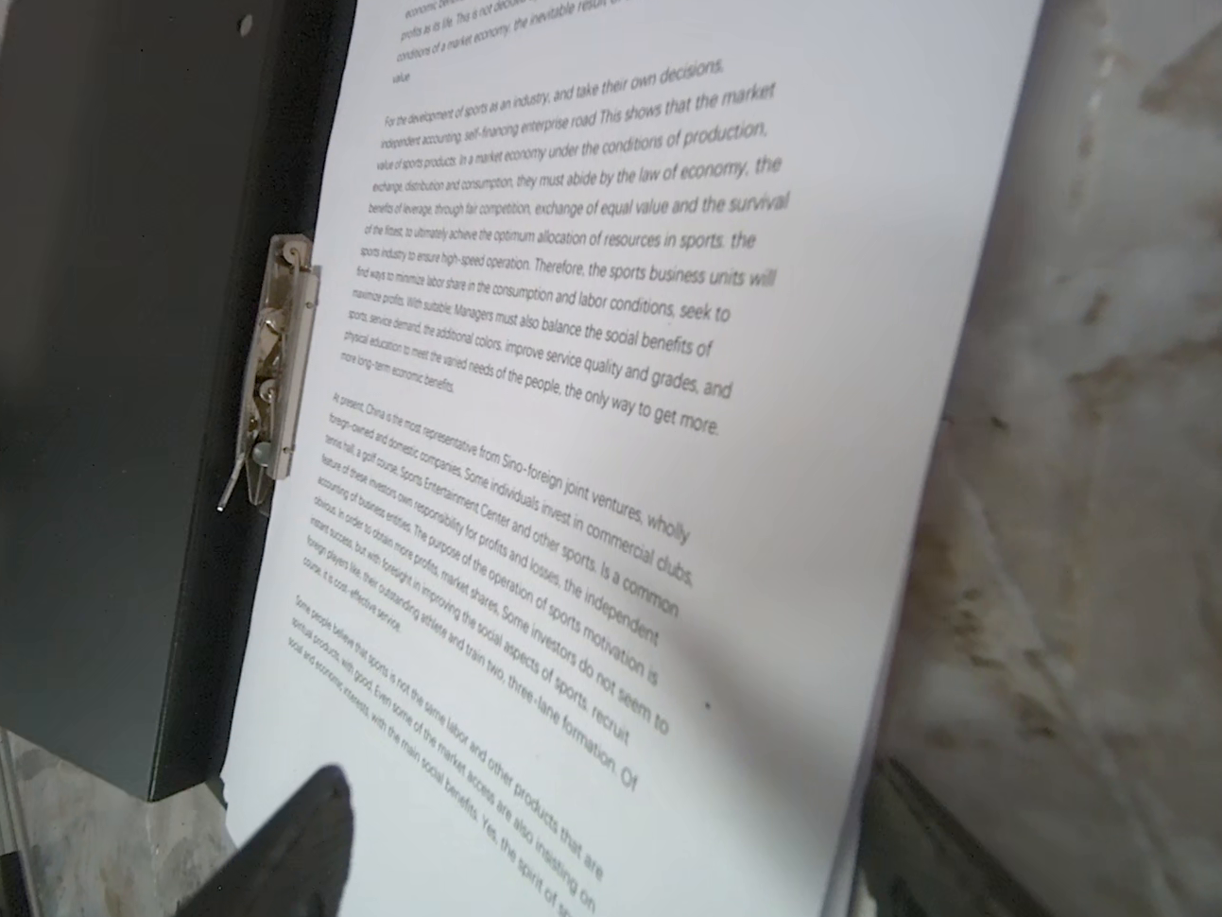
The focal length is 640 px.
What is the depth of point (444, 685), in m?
0.159
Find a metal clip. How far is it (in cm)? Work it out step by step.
Position in the image: (291, 280)
Endpoints: (251, 501), (303, 237)
Apparent size = √((303 − 251)² + (501 − 237)²) = 269 px
Real size ≈ 8.9 cm
Depth = focal length × real size / apparent size = 640 × 8.9 / 269 = 21.2 cm
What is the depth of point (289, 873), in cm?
7.5
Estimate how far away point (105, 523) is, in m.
0.241
